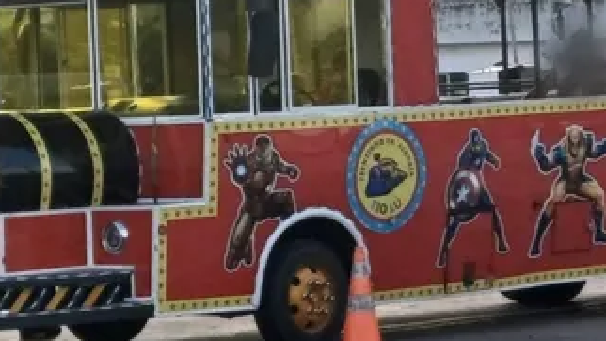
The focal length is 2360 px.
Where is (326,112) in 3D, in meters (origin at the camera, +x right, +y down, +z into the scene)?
(0.17, -0.42, 16.96)

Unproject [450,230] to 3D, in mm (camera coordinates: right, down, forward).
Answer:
(1107, 452, 17707)

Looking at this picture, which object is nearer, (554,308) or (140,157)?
(140,157)

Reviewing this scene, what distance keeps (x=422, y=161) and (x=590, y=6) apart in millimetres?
2373

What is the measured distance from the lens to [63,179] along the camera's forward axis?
16183 mm

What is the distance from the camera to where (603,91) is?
1888cm

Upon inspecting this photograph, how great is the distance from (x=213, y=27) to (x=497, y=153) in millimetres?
2731

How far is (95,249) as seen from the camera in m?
16.3

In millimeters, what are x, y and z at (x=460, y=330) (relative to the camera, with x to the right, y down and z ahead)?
(1245, 1267, 18727)

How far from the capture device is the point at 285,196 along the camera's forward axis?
16.6 metres

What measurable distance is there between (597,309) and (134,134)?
5256 millimetres

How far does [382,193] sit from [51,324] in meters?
2.75

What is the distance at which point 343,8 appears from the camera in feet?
56.5

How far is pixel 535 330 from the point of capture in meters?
18.4

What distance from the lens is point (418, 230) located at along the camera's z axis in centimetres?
1750

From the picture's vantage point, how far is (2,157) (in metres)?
16.1

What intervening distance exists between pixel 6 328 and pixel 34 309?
0.91ft

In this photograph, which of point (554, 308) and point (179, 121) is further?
point (554, 308)

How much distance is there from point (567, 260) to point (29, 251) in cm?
463

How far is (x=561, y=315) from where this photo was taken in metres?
19.7
